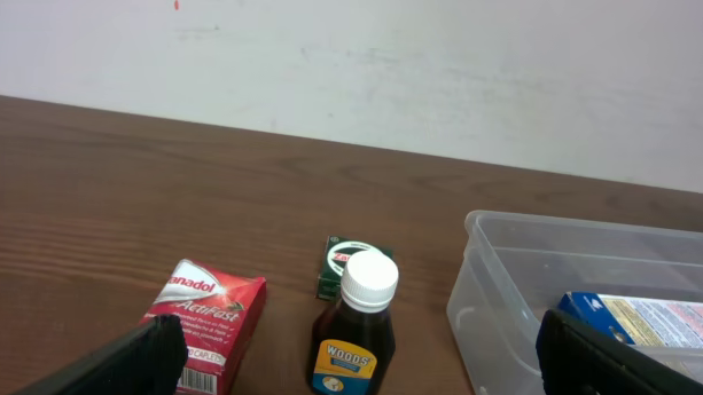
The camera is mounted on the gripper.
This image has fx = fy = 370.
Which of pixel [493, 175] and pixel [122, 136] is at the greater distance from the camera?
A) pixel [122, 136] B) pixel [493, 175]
B) pixel [493, 175]
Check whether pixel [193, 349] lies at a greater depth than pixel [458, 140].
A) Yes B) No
B) No
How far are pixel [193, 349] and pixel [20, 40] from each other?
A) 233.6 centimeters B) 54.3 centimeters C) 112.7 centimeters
B) 54.3 centimeters
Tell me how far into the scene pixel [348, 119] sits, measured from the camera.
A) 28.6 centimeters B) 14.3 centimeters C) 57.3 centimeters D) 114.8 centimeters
C) 57.3 centimeters
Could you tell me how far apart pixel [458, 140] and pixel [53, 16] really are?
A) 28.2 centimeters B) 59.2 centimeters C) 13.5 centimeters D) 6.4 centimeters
B) 59.2 centimeters
